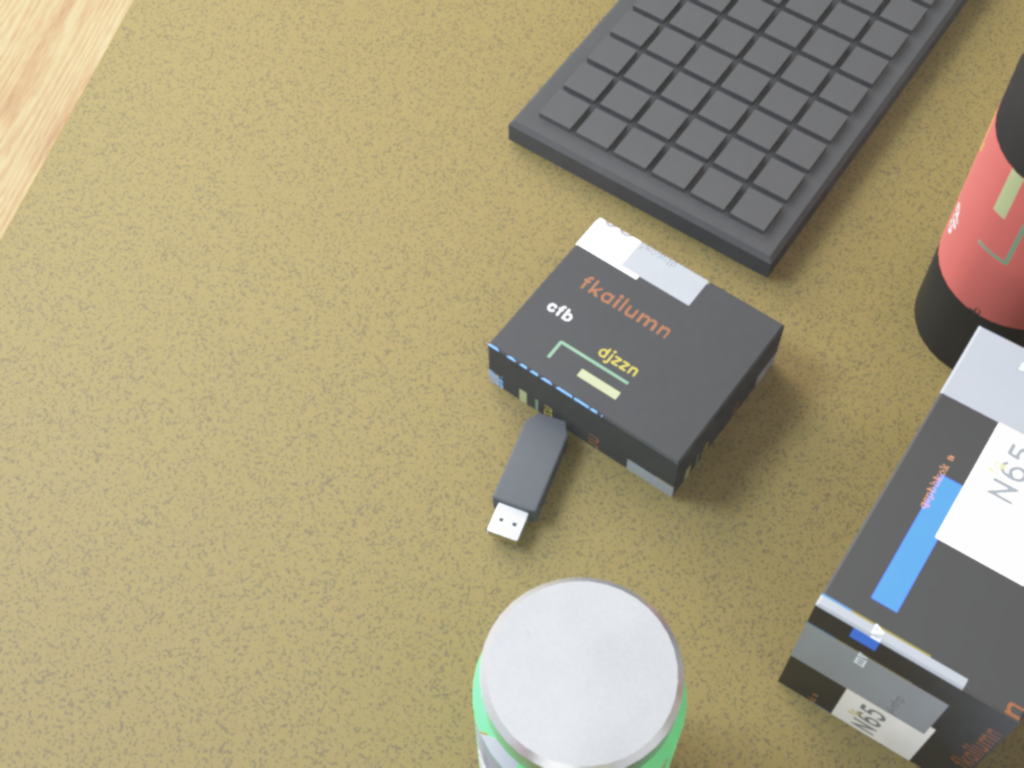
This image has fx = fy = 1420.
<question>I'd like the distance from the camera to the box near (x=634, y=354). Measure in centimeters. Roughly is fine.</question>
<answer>54</answer>
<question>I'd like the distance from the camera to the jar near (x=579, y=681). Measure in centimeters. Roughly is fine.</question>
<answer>40</answer>
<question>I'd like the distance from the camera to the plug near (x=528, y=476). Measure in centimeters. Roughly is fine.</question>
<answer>53</answer>
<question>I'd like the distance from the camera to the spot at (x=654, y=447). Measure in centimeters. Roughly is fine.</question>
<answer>52</answer>
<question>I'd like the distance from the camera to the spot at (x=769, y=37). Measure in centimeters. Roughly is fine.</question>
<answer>64</answer>
